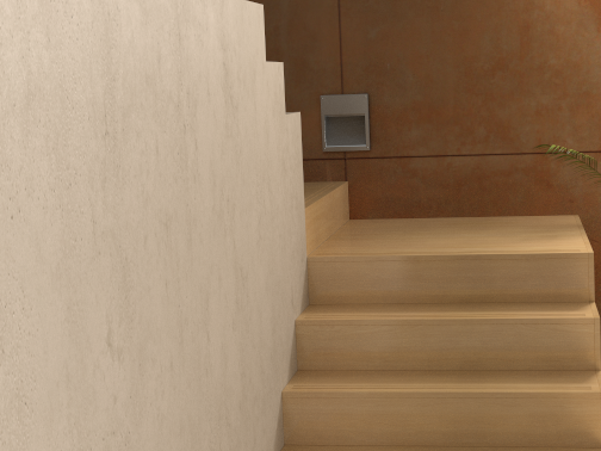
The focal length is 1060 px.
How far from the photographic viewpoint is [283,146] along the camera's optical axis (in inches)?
142

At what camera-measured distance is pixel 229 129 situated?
2952 mm

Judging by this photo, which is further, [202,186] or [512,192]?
[512,192]

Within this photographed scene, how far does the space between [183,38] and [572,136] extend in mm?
2591

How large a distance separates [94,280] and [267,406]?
1.41 metres

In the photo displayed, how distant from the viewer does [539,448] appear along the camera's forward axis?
11.1 feet

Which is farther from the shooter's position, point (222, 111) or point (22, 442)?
point (222, 111)

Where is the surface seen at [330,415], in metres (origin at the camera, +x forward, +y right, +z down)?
(3.50, 0.10, 0.62)

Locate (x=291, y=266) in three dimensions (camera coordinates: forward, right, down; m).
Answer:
(3.70, -0.03, 0.14)

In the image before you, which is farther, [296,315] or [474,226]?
[474,226]

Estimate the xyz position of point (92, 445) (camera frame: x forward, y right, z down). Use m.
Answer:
(2.02, -0.38, 0.41)

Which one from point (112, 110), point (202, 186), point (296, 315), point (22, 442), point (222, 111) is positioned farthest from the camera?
point (296, 315)

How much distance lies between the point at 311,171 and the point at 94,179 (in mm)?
2934

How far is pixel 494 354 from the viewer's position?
142 inches

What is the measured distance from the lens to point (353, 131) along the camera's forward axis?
16.0 feet

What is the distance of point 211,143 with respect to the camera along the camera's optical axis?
278 cm

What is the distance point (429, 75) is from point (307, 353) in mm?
1613

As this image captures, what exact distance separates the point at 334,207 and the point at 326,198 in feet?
0.64

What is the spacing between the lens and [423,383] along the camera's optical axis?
139 inches

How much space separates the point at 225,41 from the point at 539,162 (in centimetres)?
221

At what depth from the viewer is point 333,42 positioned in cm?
482

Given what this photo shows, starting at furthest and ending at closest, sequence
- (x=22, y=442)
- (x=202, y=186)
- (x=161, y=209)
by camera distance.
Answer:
(x=202, y=186), (x=161, y=209), (x=22, y=442)

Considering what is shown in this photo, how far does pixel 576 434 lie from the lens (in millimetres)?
3347
